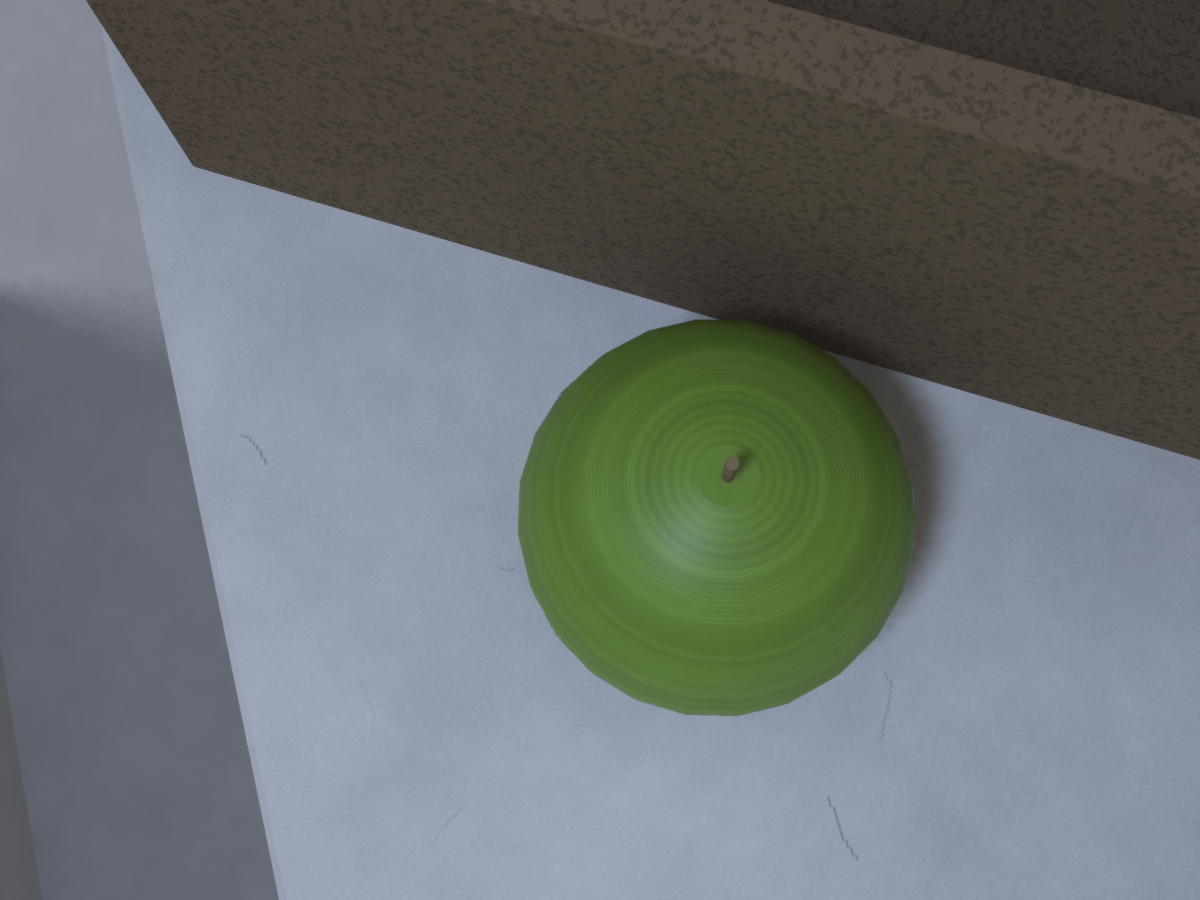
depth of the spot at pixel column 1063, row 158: 23.8 centimeters
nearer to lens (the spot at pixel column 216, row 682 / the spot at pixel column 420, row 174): the spot at pixel column 420, row 174
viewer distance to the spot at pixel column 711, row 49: 24.3 centimeters
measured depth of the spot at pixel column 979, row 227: 26.9 centimeters
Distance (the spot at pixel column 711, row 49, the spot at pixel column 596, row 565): 9.5 centimeters
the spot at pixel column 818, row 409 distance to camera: 28.0 centimeters
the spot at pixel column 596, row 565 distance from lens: 27.8 centimeters
